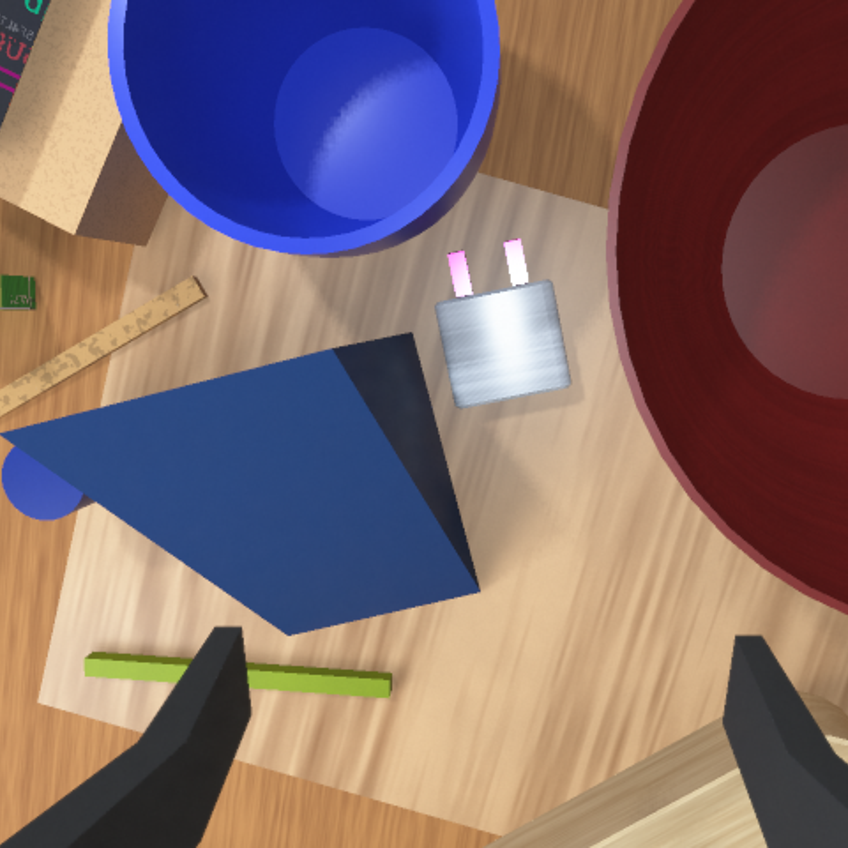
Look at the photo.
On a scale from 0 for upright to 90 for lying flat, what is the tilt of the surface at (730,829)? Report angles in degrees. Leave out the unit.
90
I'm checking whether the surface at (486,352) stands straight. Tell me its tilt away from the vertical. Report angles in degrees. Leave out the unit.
90
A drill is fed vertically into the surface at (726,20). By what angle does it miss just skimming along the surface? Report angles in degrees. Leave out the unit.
21
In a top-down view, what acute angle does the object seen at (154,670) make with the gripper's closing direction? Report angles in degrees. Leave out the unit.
2
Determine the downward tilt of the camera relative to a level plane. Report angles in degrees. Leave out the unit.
79
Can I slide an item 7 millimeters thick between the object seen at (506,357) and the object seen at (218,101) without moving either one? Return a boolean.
True
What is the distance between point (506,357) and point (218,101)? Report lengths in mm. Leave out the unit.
136
